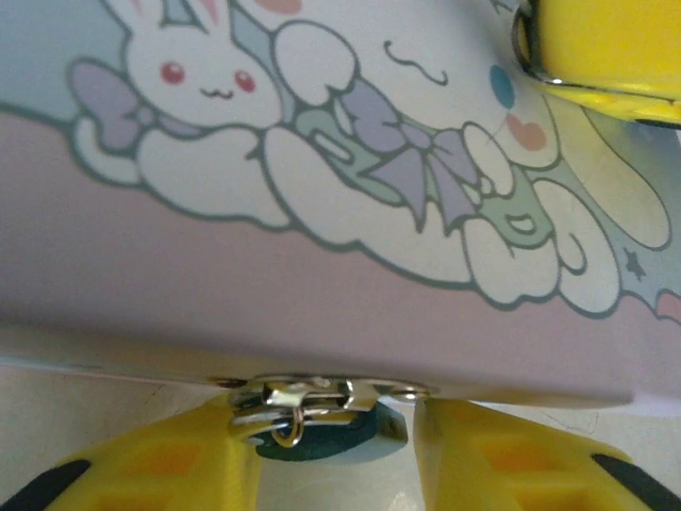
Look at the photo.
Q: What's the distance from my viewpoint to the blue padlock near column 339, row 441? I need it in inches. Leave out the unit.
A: 3.2
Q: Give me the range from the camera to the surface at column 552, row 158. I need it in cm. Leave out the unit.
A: 6.5
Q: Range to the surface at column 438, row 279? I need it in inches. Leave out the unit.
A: 1.7
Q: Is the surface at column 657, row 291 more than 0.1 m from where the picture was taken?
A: no
